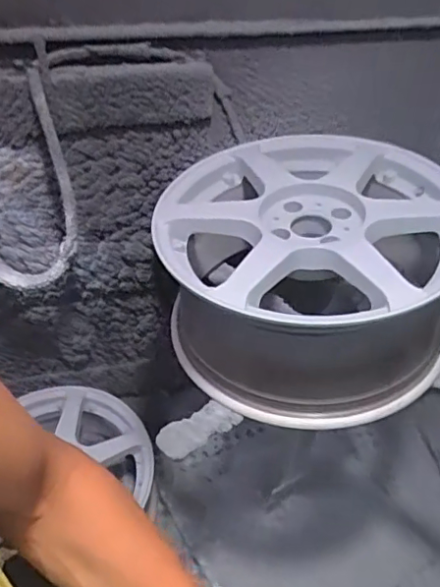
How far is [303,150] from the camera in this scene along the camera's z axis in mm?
936

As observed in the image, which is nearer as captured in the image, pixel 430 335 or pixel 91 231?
pixel 430 335

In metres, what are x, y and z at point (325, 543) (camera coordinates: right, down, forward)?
(0.275, 0.649, 1.410)

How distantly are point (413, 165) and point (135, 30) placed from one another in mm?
518

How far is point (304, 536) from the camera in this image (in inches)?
56.13

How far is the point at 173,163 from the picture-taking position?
1092mm

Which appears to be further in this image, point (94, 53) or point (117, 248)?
point (117, 248)

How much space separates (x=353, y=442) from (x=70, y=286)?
2.836 feet

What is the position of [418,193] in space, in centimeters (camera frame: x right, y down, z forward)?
(30.8, -15.5, 84.4)

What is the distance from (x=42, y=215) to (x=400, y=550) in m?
1.18

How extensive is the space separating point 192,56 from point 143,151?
0.19 metres

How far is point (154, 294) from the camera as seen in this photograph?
4.272ft

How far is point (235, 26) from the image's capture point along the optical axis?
0.95m

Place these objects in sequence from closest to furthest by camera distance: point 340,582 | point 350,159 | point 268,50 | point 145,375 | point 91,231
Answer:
point 350,159
point 268,50
point 91,231
point 340,582
point 145,375

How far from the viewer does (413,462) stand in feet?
4.76

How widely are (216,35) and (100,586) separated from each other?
86.9 cm

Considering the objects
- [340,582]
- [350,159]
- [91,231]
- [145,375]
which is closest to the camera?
[350,159]

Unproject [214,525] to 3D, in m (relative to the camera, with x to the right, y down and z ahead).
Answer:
(-0.014, 0.627, 1.474)

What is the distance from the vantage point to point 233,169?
905mm

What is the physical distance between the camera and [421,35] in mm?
1022

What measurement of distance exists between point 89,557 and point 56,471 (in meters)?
0.07

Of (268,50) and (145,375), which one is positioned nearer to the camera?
(268,50)

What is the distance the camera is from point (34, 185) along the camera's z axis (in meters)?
1.03
